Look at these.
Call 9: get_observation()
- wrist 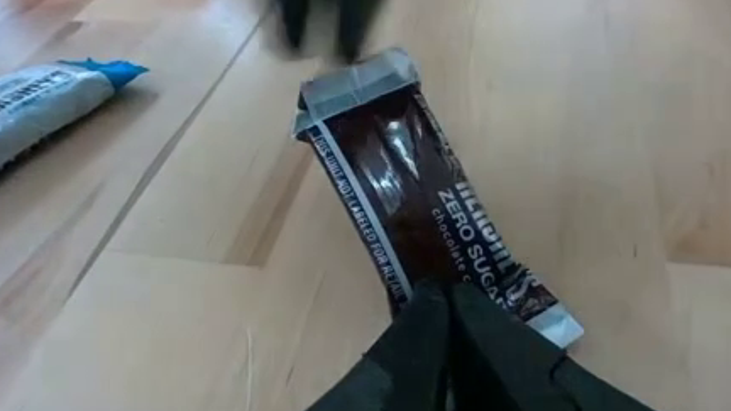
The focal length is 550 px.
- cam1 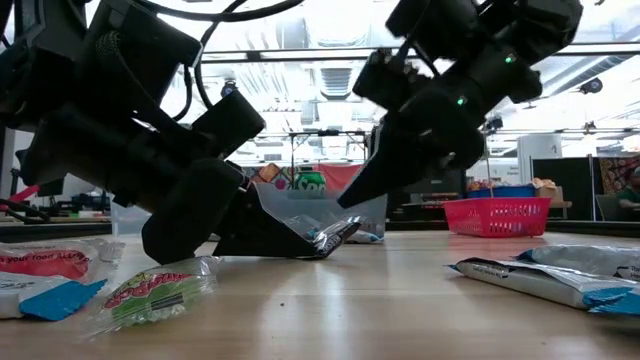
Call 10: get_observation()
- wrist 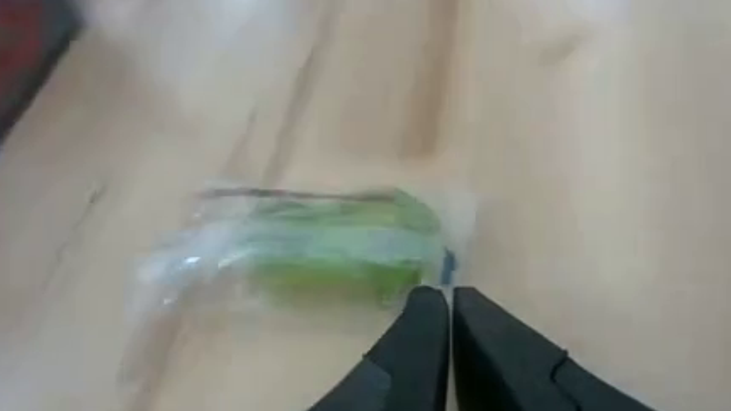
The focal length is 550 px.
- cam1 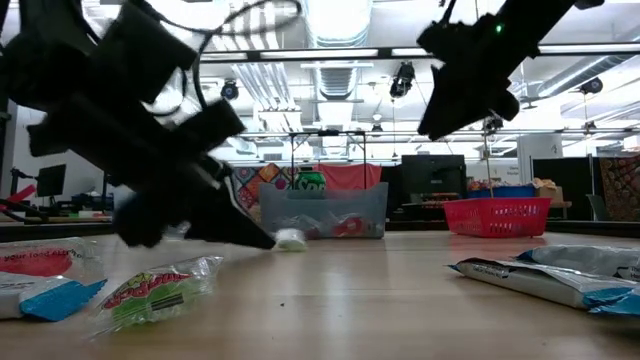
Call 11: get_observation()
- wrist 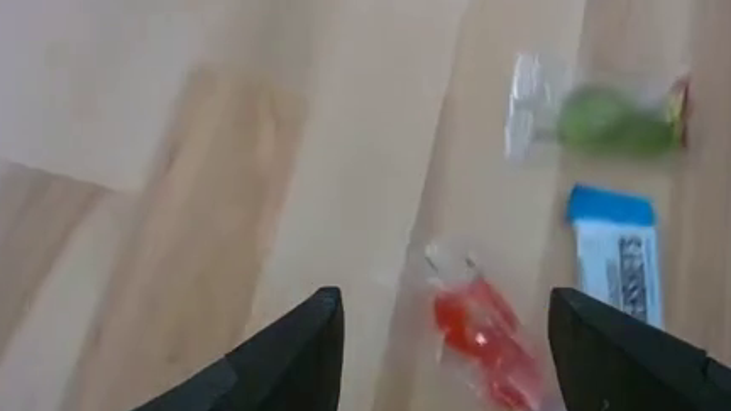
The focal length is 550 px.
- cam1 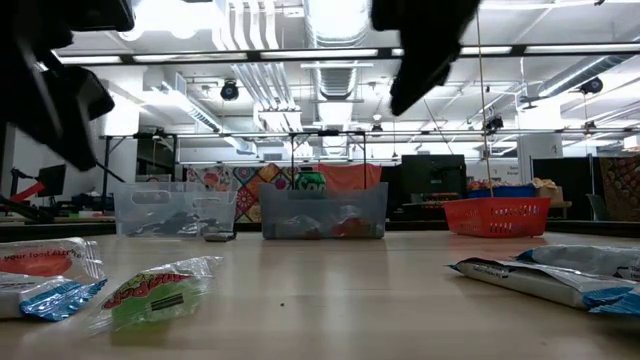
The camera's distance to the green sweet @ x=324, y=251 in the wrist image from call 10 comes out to 5.1 inches.
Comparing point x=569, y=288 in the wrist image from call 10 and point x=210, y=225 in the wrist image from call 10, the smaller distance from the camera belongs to point x=569, y=288 in the wrist image from call 10.
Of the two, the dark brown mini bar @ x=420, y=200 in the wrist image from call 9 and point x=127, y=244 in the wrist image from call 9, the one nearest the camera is the dark brown mini bar @ x=420, y=200 in the wrist image from call 9.
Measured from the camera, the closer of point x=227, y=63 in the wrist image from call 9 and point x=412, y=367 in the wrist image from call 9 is point x=412, y=367 in the wrist image from call 9.
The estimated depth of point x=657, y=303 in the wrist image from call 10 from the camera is 4.1 inches.
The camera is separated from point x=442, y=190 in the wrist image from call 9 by 4.1 inches.
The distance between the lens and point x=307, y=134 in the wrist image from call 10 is 6.2 inches.
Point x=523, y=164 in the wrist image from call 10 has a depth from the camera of 5.2 inches.
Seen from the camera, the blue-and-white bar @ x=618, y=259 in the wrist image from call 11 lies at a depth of 7.1 inches.
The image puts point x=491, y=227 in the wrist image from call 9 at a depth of 4.1 inches.
